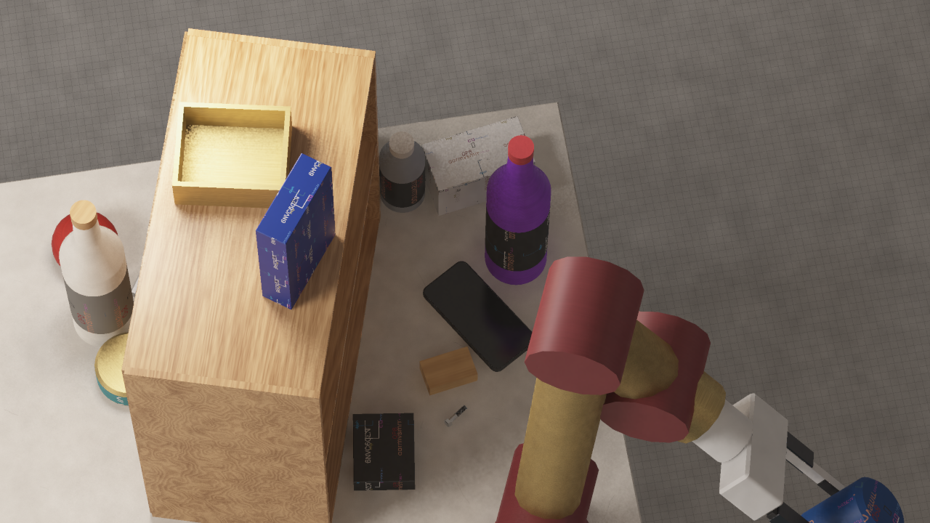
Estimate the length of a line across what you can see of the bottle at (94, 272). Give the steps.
Real size ≈ 7.4 cm
Opposite edges: (64, 279), (126, 265)
Size in the image = √((126 − 64)² + (279 − 265)²) = 64 px
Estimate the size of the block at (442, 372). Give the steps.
Real size ≈ 6.3 cm
Opposite edges: (423, 378), (473, 363)
Size in the image = √((473 − 423)² + (378 − 363)²) = 52 px
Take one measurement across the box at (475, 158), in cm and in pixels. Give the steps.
Real size ≈ 8.3 cm
Opposite edges: (467, 130), (486, 195)
Size in the image = √((486 − 467)² + (195 − 130)²) = 68 px
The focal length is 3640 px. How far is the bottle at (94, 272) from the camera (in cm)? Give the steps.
Distance = focal length × real size ÷ size in the image = 3640 × 7.4 ÷ 64 = 420.9 cm
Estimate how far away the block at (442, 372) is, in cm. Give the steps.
Distance = focal length × real size ÷ size in the image = 3640 × 6.3 ÷ 52 = 441.0 cm
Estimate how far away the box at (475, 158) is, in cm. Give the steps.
Distance = focal length × real size ÷ size in the image = 3640 × 8.3 ÷ 68 = 444.3 cm
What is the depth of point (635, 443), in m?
5.236
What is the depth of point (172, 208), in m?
3.995
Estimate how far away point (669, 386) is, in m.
3.792
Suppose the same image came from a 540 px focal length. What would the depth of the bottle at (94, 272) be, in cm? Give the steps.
Distance = focal length × real size ÷ size in the image = 540 × 7.4 ÷ 64 = 62.4 cm
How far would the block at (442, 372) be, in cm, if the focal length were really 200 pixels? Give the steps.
Distance = focal length × real size ÷ size in the image = 200 × 6.3 ÷ 52 = 24.2 cm
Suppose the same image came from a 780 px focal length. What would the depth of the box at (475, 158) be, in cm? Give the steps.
Distance = focal length × real size ÷ size in the image = 780 × 8.3 ÷ 68 = 95.2 cm
